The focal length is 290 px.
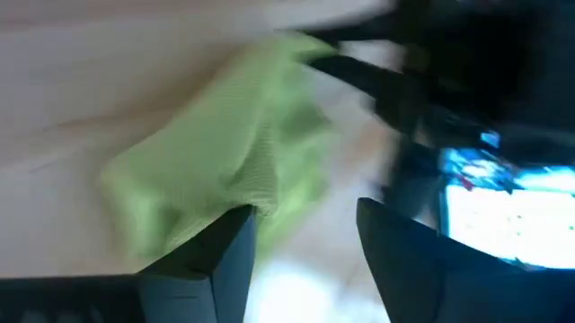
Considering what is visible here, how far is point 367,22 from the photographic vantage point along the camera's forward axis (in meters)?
0.17

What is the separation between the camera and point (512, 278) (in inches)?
1.76

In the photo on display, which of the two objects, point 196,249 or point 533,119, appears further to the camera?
point 533,119

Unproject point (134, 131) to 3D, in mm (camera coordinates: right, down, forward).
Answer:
(-70, -14, 134)

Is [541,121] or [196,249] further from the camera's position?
[541,121]

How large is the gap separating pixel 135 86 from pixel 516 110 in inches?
6.43

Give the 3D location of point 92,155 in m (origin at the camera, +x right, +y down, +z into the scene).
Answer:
(-0.082, -0.003, 0.122)

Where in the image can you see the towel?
[220,175]

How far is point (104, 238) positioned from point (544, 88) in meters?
0.19

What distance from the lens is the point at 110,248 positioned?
0.13m

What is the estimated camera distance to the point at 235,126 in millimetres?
150

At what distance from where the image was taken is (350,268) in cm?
30.8

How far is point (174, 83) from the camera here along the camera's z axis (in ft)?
0.48

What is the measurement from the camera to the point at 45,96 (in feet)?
0.36

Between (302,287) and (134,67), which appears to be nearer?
(134,67)

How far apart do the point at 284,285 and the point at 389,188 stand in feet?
0.36

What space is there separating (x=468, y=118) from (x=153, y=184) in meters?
0.16

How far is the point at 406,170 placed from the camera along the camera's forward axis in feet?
0.59
